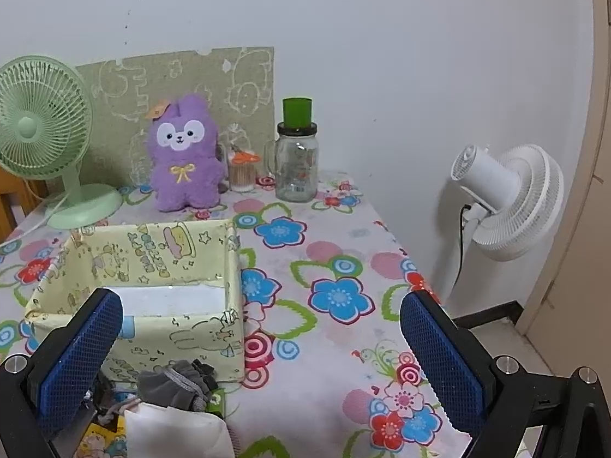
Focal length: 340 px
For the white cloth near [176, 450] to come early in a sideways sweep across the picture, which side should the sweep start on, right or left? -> left
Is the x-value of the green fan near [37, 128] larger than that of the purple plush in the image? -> no
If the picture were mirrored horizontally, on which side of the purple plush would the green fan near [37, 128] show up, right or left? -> right
